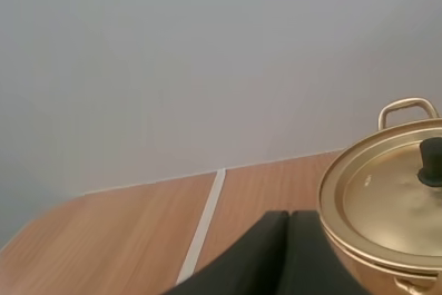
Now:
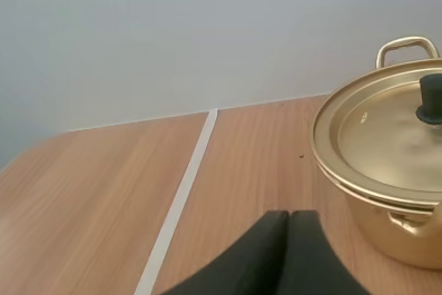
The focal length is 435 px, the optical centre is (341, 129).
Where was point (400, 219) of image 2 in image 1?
[406, 284]
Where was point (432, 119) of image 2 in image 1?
[433, 182]
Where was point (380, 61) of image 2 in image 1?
[381, 123]
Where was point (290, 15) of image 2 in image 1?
[294, 78]
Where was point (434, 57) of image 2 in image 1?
[434, 117]
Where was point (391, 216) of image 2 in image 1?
[397, 281]
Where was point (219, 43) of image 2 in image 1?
[227, 107]
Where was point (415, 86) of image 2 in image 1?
[416, 146]
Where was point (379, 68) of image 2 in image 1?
[380, 130]
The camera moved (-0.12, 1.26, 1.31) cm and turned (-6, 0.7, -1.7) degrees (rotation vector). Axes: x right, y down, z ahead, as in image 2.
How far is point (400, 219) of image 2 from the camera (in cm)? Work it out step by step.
Match in image 1: (406, 284)
Lens distortion: small
Without the rotation = (406, 284) rotated by (6, -0.7, 1.7) degrees = (395, 236)
Shift in y = 236 - 219 = 17 px
Pixels from centre = 236 - 129 = 107 px
Depth = (focal length × move down - pixels from centre × move ahead) / shift = (435 × 1.26 - 107 × 1.31) / 17 = (548.1 - 140.17) / 17 = 407.93 / 17 = 24.0 cm
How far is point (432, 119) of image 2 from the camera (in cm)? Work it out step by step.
Match in image 1: (433, 182)
Lens distortion: small
Without the rotation = (433, 182) rotated by (6, -0.7, 1.7) degrees = (426, 139)
Shift in y = 139 - 119 = 20 px
Pixels from centre = 139 - 129 = 10 px
Depth = (focal length × move down - pixels from centre × move ahead) / shift = (435 × 1.26 - 10 × 1.31) / 20 = (548.1 - 13.1) / 20 = 535 / 20 = 26.8 cm
